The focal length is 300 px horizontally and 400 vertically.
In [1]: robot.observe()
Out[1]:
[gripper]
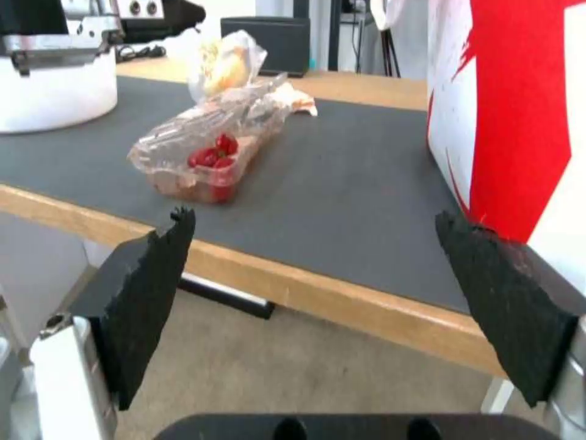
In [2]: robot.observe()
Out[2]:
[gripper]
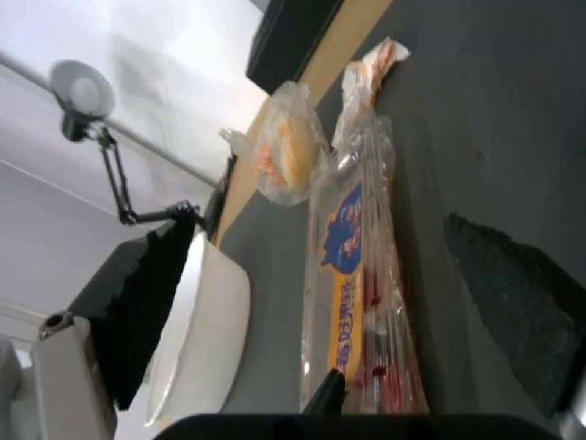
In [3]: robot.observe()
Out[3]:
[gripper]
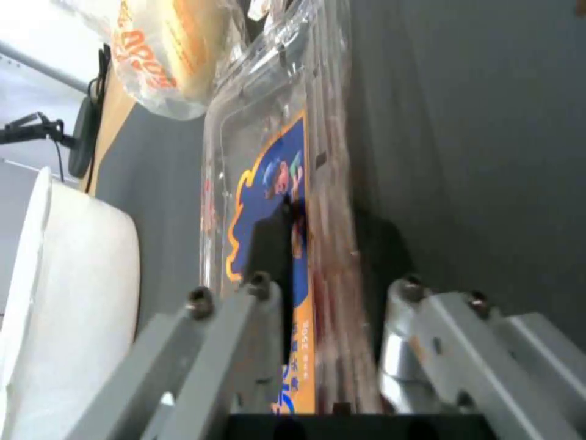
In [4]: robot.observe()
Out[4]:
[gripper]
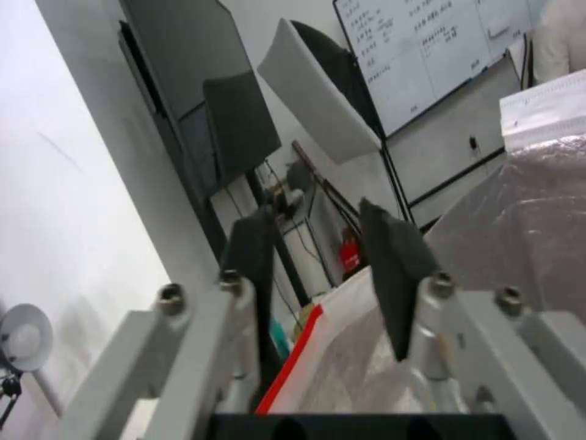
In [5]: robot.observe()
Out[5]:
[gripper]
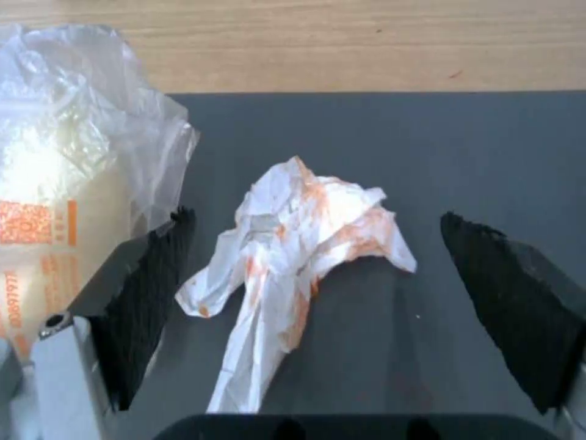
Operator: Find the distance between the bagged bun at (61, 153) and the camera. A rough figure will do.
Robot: ~9 cm
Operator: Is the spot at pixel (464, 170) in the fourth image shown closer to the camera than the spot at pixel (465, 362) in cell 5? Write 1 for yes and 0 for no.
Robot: 0
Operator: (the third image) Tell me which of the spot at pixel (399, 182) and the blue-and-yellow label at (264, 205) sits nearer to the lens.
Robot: the spot at pixel (399, 182)
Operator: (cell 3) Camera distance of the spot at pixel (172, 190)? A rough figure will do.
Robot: ~29 cm
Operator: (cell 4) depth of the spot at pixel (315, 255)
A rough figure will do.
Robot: ~204 cm
